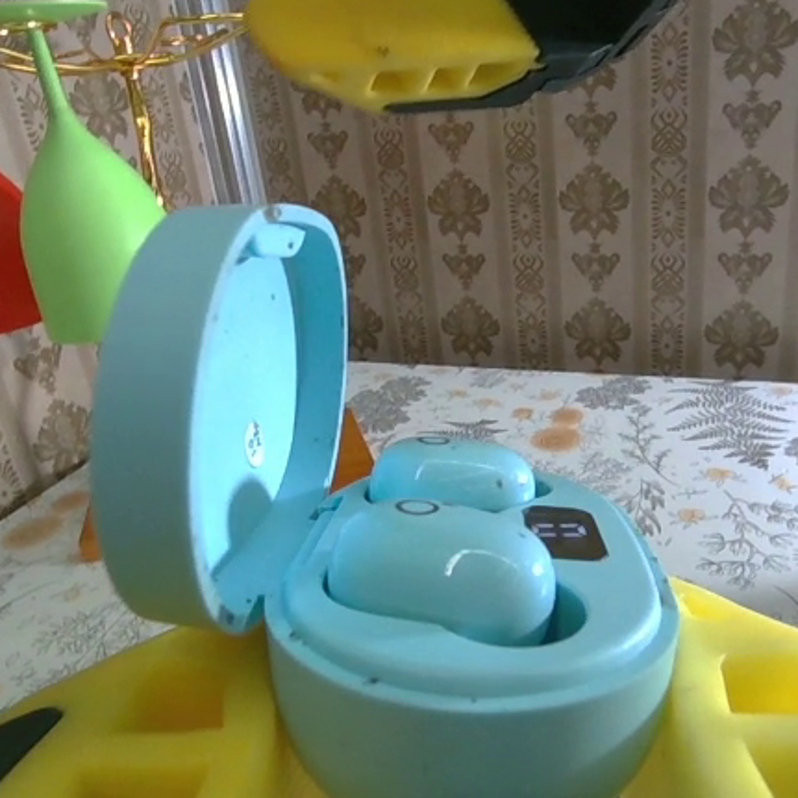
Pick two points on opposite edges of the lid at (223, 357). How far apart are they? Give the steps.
Actual span: about 3.8 cm
Edges: (192, 625), (241, 206)
Apparent span = sqrt((241 - 192)^2 + (625 - 206)^2) = 422 px
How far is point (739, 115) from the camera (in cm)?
63.1
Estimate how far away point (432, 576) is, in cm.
6.2
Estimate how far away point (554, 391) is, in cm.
68.1
